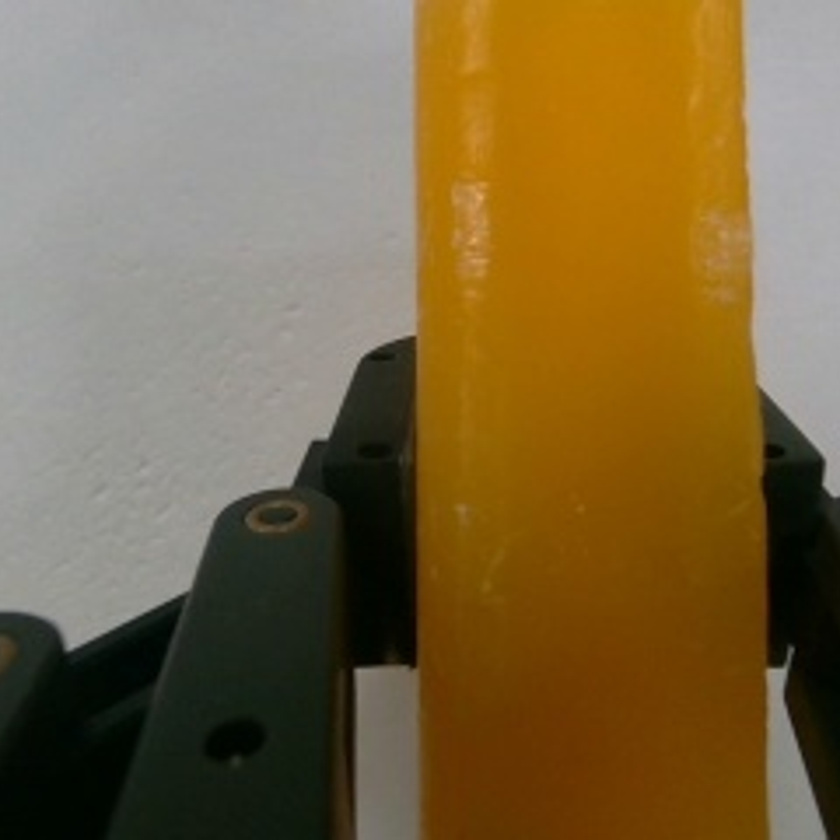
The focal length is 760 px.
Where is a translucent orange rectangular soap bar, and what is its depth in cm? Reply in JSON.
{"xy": [589, 439], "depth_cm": 7.4}
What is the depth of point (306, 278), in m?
0.150
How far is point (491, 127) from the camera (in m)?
0.076
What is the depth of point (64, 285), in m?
0.147
